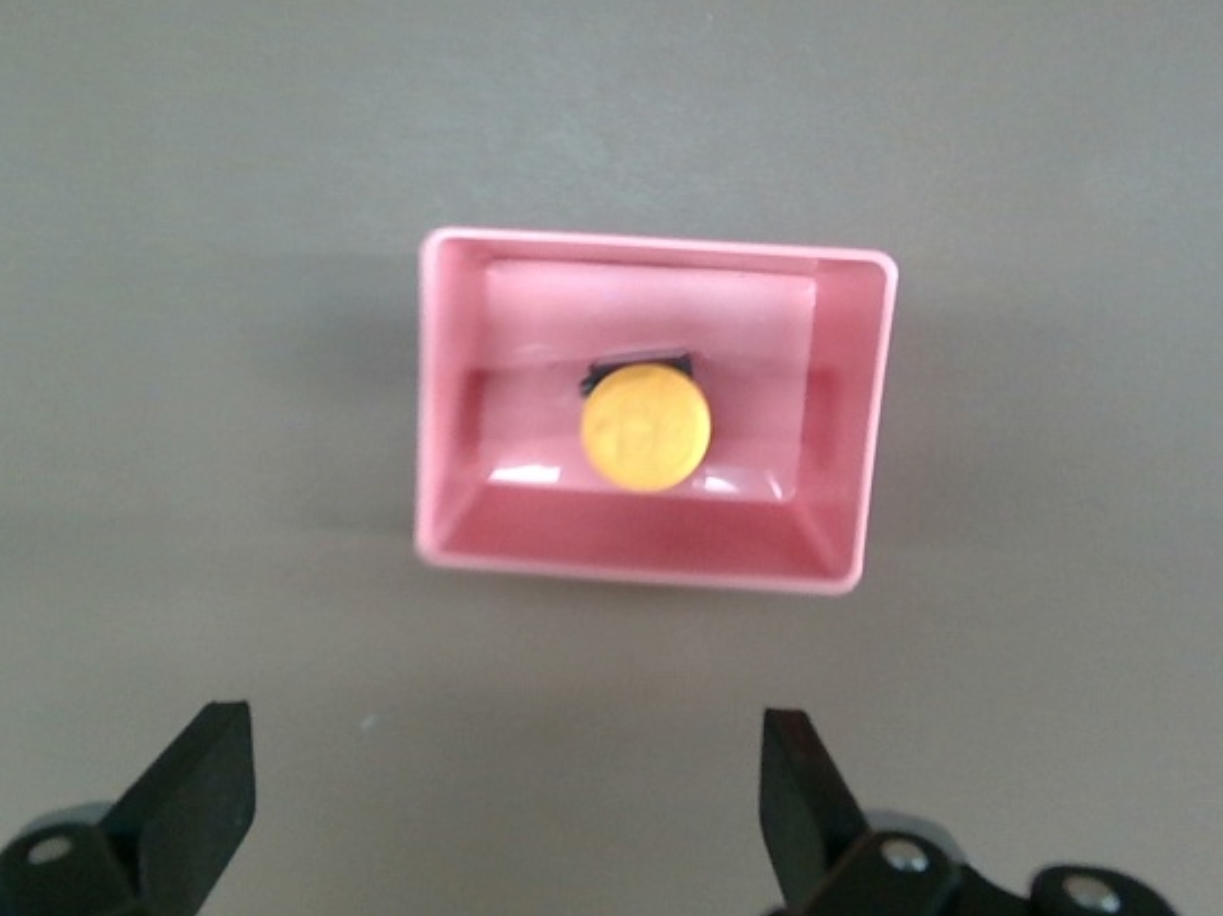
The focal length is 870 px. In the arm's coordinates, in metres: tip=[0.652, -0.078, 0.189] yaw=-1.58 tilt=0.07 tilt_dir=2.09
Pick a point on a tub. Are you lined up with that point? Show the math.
Tub: at (845, 424)
Where the gripper would land: (569, 497)
Offset right in the picture: about 0.098 m
Offset up in the picture: about 0.034 m
Picture right, in the arm's axes = (cos(yaw), sin(yaw)) = (cos(-1.58), sin(-1.58)) = (-0.009, -1.000)
Picture up, in the arm's axes = (-sin(yaw), cos(yaw)) = (1.000, -0.009)
Move = offset right * picture right + offset up * picture up = 0.098 * (-0.009, -1.000) + 0.034 * (1.000, -0.009) = (0.033, -0.098) m
Target = tip + move = (0.652, -0.078) + (0.033, -0.098) = (0.685, -0.176) m
Length of the move = sqrt(0.033^2 + (-0.098)^2) = 0.103 m
Lined up (within 0.02 m)? 0.103 >= 0.02, so no
